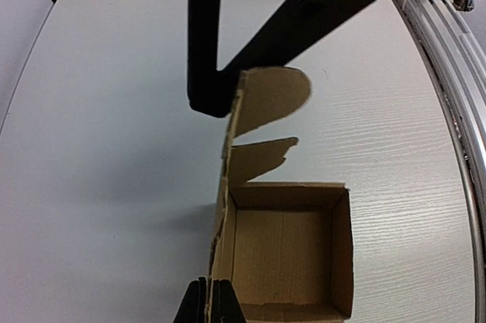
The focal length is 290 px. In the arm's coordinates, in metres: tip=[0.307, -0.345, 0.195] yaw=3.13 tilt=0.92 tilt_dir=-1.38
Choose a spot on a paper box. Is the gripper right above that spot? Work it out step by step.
Paper box: at (286, 265)
Spot straight below the gripper: (257, 282)
Offset right in the image ≈ 0.029 m
Offset up in the image ≈ 0.014 m
Image right, in the arm's axes = (cos(yaw), sin(yaw)) = (cos(3.13), sin(3.13)) = (-1.000, 0.012)
Image up, in the arm's axes = (-sin(yaw), cos(yaw)) = (-0.012, -1.000)
Move = offset right × image right + offset up × image up = 0.029 × (-1.000, 0.012) + 0.014 × (-0.012, -1.000) = (-0.029, -0.014) m
New position = tip + move = (0.307, -0.345) + (-0.029, -0.014) = (0.278, -0.359) m
Distance to move = √((-0.029)² + (-0.014)²) = 0.032 m
Lined up (within 0.02 m)? 0.032 ≥ 0.02, so no
